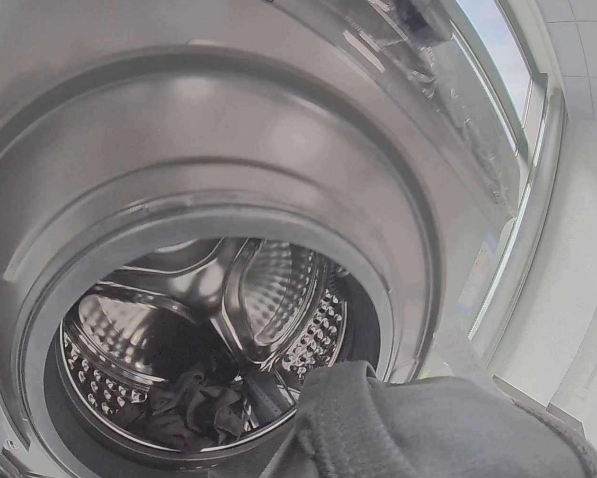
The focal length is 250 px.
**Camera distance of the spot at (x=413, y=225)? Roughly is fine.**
197 mm

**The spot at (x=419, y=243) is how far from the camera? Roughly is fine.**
206 mm

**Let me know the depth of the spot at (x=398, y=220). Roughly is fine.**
190 mm

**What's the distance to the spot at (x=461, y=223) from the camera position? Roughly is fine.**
220 mm

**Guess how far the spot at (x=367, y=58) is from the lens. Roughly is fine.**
132 mm

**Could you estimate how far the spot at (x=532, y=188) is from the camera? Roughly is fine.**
1546 mm

